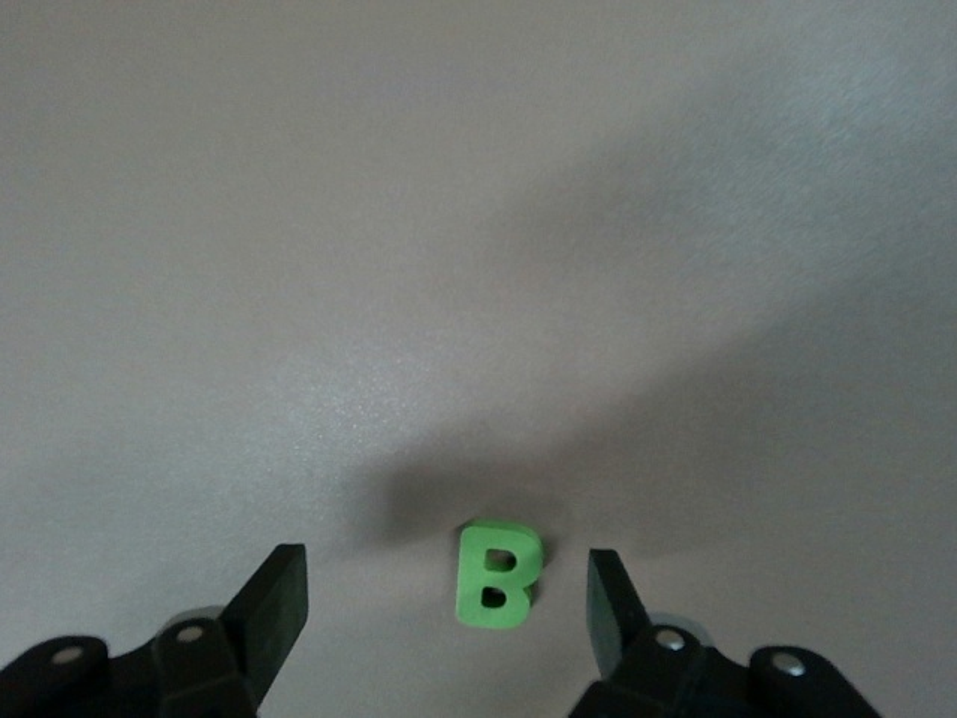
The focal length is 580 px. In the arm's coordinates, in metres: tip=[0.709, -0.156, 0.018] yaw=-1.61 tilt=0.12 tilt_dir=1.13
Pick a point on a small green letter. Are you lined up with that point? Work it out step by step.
Small green letter: at (500, 552)
Where the gripper would land: (454, 566)
Error right in the image ≈ 0.014 m
Error up in the image ≈ 0.002 m
Image right, in the arm's axes = (cos(yaw), sin(yaw)) = (cos(-1.61), sin(-1.61)) = (-0.039, -0.999)
Image up, in the arm's axes = (-sin(yaw), cos(yaw)) = (0.999, -0.039)
Move = error right × image right + error up × image up = 0.014 × (-0.039, -0.999) + 0.002 × (0.999, -0.039) = (0.001, -0.014) m
Goal = tip + move = (0.709, -0.156) + (0.001, -0.014) = (0.710, -0.170) m
Length of the move = √(0.001² + (-0.014)²) = 0.014 m
Lined up (within 0.02 m)? 0.014 < 0.02, so yes
